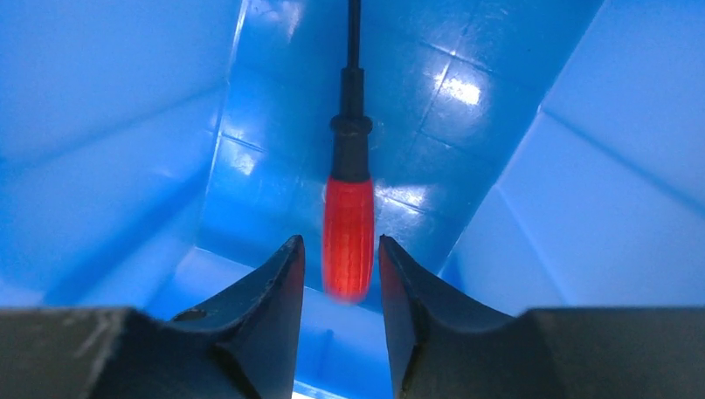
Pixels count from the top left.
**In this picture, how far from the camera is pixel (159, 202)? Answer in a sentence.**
The camera depth at pixel (159, 202) is 15.0 centimeters.

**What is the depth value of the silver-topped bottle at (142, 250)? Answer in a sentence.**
No silver-topped bottle in view, so I can't say.

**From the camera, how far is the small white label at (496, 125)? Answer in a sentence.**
I can't answer that: there isn't a small white label in the photo.

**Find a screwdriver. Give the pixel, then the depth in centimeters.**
(348, 226), 17.0 centimeters

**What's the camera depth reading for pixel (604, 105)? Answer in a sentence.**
Along the camera's viewing axis, pixel (604, 105) is 13.1 centimeters out.

